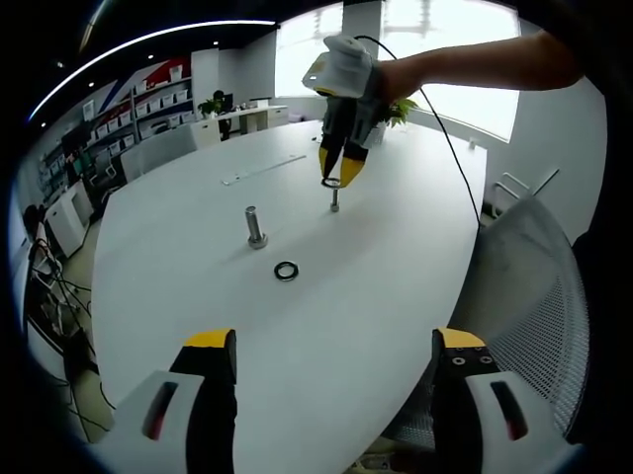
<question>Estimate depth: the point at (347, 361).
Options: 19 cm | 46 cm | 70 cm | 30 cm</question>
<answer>19 cm</answer>
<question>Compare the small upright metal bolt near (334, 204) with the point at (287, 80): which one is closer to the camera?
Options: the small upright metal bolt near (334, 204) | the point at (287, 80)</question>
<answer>the small upright metal bolt near (334, 204)</answer>
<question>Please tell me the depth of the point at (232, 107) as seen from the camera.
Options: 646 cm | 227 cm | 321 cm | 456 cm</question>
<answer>227 cm</answer>
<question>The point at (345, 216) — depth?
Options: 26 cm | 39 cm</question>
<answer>39 cm</answer>
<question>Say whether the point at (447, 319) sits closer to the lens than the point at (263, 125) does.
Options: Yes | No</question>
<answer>Yes</answer>
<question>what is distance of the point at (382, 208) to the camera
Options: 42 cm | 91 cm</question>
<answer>42 cm</answer>
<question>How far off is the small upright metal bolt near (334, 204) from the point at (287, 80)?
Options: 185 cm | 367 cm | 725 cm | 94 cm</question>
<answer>367 cm</answer>
